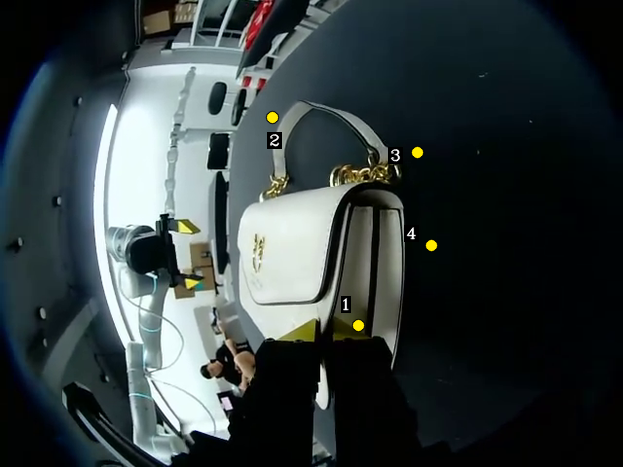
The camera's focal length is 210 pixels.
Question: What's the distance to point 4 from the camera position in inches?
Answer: It's 3.9 inches away.

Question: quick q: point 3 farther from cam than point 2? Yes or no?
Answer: no

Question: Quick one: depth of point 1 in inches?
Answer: 4.8 inches.

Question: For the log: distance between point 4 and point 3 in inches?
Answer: 2.1 inches or so.

